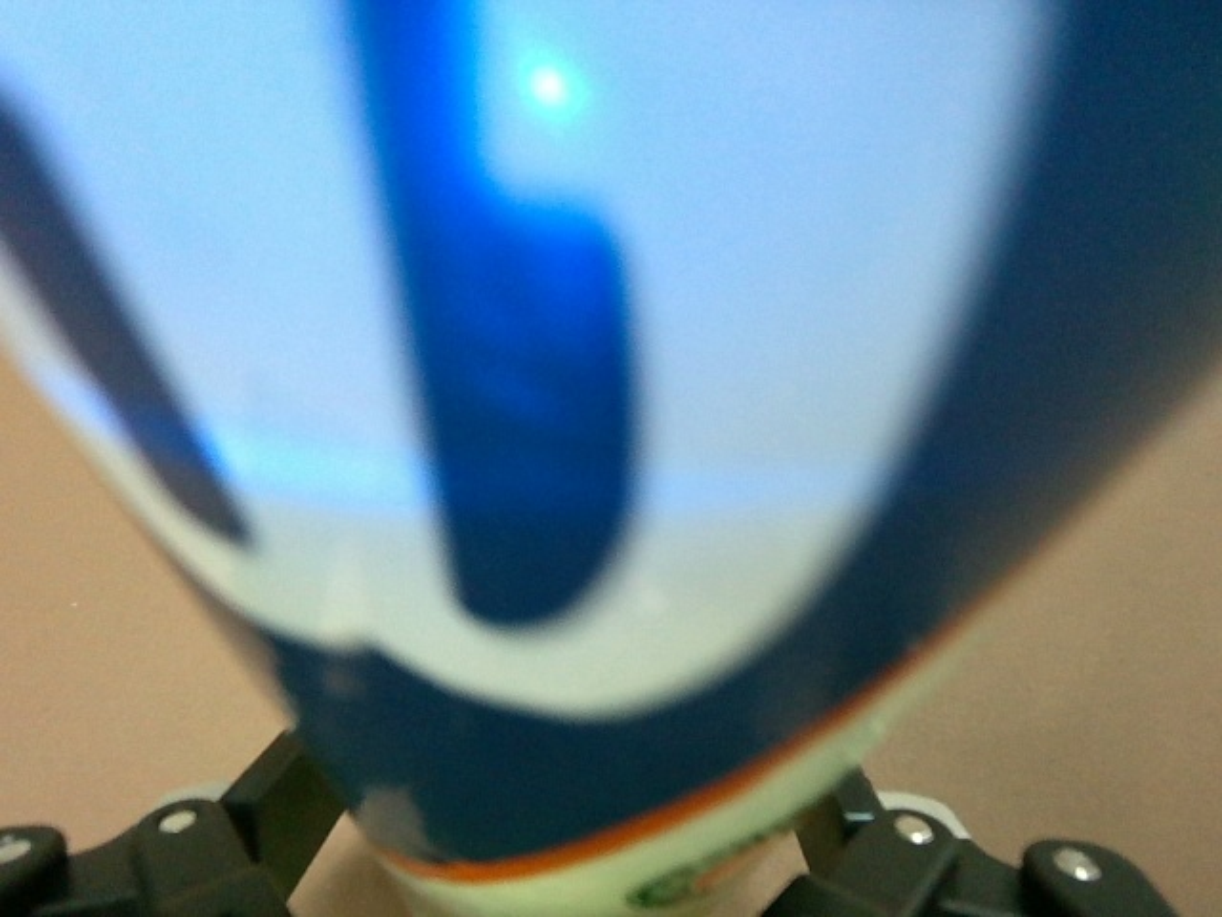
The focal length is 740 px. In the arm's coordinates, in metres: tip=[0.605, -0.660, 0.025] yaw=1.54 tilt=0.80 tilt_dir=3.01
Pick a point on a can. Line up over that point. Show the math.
Can: pixel (571, 478)
Spot straight below the gripper: (570, 746)
Gap right in the image ≈ -0.003 m
Gap up in the image ≈ 0.029 m
Image right, in the arm's axes = (cos(yaw), sin(yaw)) = (cos(1.54), sin(1.54)) = (0.031, 1.000)
Image up, in the arm's axes = (-sin(yaw), cos(yaw)) = (-1.000, 0.031)
Move = gap right * image right + gap up * image up = -0.003 * (0.031, 1.000) + 0.029 * (-1.000, 0.031) = (-0.029, -0.002) m
Target = tip + move = (0.605, -0.660) + (-0.029, -0.002) = (0.576, -0.662) m
Length of the move = sqrt((-0.029)^2 + (-0.002)^2) = 0.029 m
Lined up already (within 0.02 m)? 0.029 >= 0.02, so no
